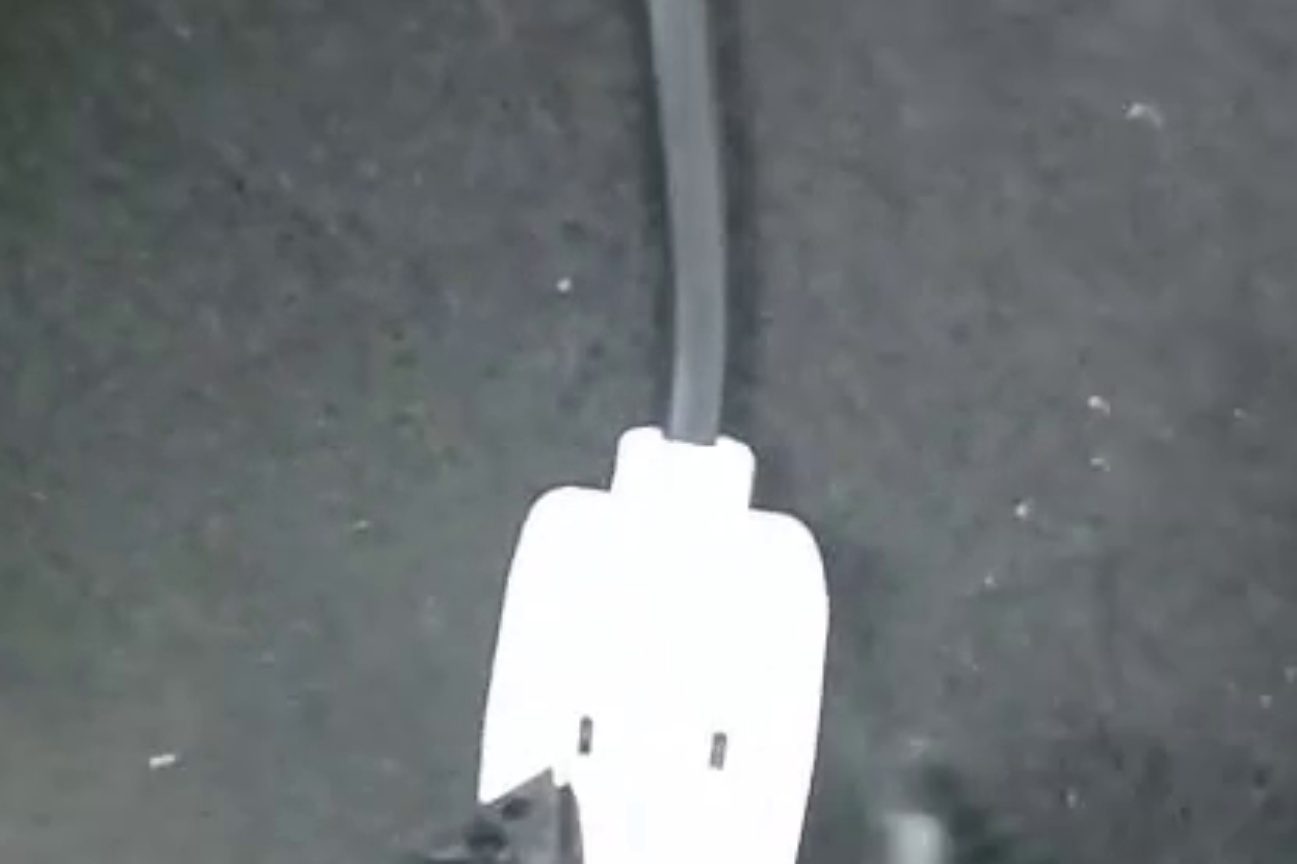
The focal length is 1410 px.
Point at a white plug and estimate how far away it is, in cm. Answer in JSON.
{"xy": [665, 612], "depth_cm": 13.6}
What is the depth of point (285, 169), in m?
0.122
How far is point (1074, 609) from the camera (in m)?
0.141
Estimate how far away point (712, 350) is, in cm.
12.7
